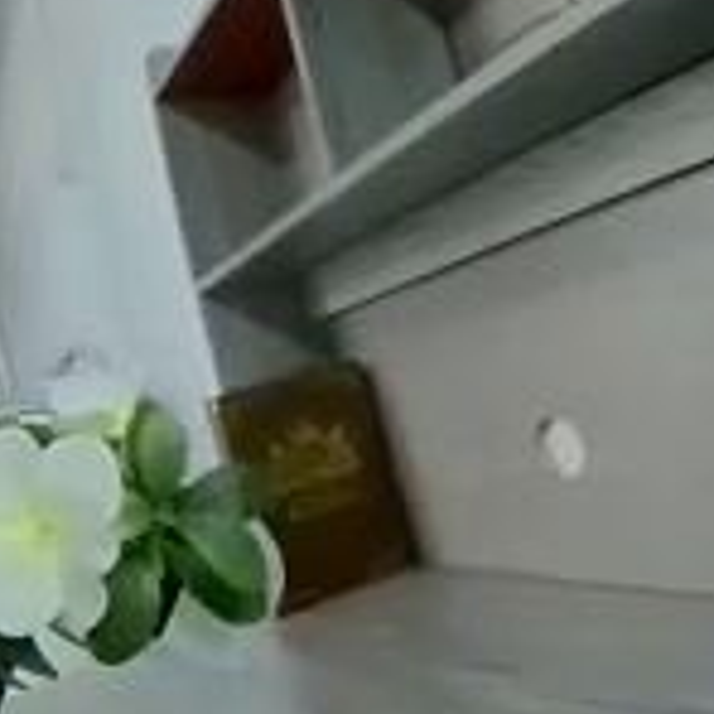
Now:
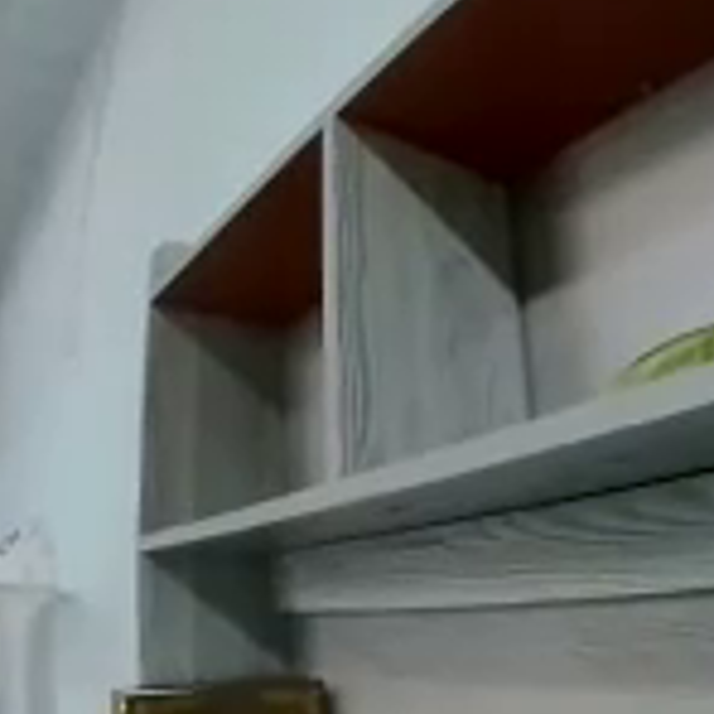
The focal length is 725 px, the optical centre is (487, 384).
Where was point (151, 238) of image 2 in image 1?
[140, 49]
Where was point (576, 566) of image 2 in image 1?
[514, 211]
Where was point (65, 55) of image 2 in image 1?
out of view
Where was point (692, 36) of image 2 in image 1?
out of view
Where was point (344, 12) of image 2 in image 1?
out of view
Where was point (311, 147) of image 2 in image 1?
out of view
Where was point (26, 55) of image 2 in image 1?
out of view
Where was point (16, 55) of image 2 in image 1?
out of view
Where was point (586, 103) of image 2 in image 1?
out of view
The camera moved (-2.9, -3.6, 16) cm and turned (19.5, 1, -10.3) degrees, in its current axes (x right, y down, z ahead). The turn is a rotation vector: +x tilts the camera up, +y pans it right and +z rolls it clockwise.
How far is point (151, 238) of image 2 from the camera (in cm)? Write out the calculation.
Match in image 1: (140, 49)
Lens distortion: too large to triangulate
Estimated depth ≈ 112.1 cm
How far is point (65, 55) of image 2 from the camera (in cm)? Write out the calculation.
Match in image 1: out of view, so can't triangulate
Estimated depth ≈ 227.0 cm
